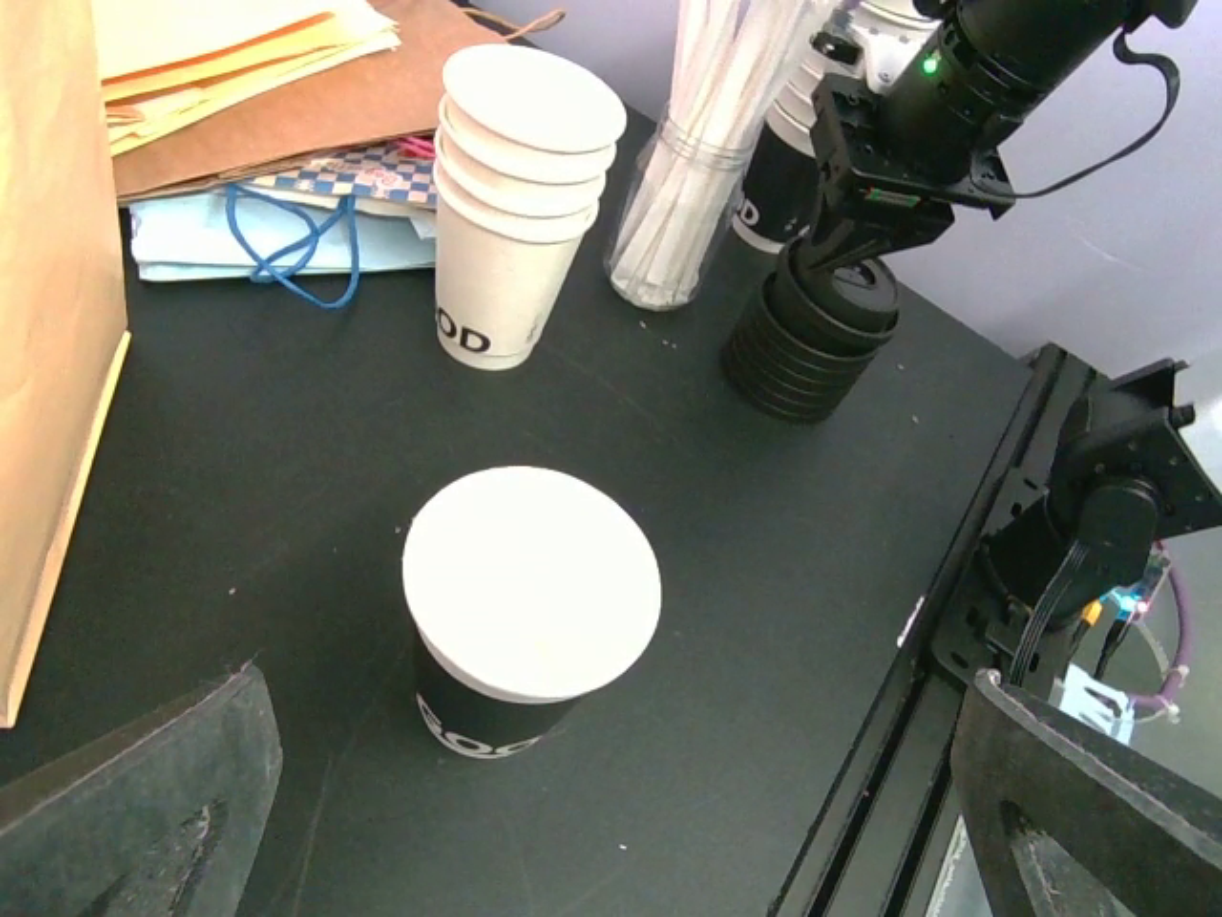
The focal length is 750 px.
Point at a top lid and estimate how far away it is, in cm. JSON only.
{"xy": [531, 96], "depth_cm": 34.8}
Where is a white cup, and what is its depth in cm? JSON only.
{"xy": [503, 262], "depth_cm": 38.3}
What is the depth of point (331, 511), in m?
0.368
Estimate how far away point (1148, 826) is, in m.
0.062
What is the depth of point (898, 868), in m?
0.341
